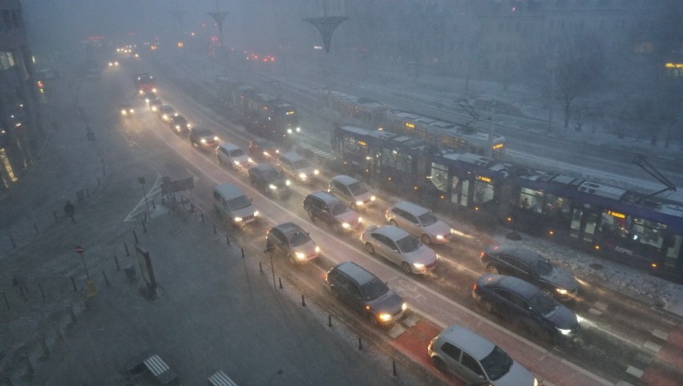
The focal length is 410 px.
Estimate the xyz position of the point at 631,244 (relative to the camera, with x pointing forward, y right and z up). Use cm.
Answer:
(1833, 1288, -230)

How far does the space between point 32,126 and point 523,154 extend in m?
46.2

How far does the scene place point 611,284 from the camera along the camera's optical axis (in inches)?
698

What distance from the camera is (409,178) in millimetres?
27359

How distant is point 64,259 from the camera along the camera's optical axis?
2164 centimetres

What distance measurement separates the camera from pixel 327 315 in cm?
1641

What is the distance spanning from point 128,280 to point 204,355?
7272mm

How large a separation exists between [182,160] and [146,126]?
14.5m

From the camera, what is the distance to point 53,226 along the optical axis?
25.4 metres

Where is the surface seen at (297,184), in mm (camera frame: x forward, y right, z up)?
(29891, -3225, 610)

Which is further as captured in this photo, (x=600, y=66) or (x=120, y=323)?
(x=600, y=66)

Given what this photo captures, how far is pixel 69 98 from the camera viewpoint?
6469 cm

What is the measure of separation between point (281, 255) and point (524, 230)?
13.0 meters

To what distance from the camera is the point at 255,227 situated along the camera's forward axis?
938 inches

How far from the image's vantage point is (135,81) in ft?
204

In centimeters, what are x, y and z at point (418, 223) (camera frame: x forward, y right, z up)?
(2161, 401, -162)

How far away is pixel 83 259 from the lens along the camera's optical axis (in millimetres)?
20766

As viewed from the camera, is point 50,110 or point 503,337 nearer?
point 503,337

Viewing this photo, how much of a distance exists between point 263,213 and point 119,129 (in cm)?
2997

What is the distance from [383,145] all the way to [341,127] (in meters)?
4.88

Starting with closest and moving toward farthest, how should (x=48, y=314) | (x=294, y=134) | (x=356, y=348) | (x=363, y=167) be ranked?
(x=356, y=348)
(x=48, y=314)
(x=363, y=167)
(x=294, y=134)

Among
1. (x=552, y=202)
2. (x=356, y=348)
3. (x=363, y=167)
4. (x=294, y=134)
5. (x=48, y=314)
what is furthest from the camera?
(x=294, y=134)
